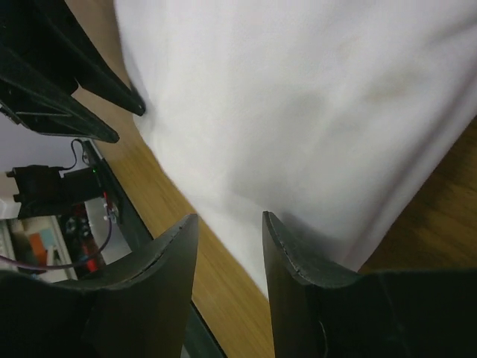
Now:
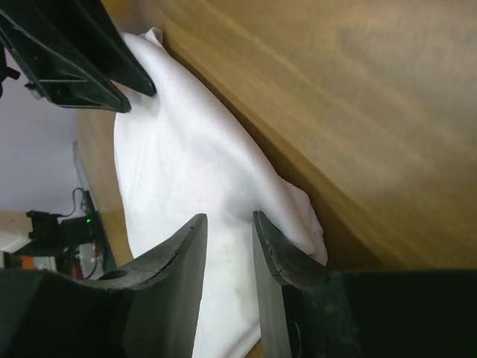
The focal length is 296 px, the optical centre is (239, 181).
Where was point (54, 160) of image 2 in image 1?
hidden
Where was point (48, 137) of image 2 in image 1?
hidden
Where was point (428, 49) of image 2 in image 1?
out of view
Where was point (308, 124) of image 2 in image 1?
out of view
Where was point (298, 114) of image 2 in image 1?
out of view
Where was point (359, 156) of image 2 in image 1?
out of view
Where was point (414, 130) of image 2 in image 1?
out of view
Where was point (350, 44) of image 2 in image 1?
out of view
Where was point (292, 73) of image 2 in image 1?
out of view
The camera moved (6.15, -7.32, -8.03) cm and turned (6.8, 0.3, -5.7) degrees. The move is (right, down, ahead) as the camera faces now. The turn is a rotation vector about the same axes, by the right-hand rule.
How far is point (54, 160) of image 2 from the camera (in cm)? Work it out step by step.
Match in image 1: hidden, so can't triangulate
Depth ≈ 82.3 cm
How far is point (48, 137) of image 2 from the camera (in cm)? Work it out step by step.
Match in image 1: hidden, so can't triangulate
Depth ≈ 77.3 cm
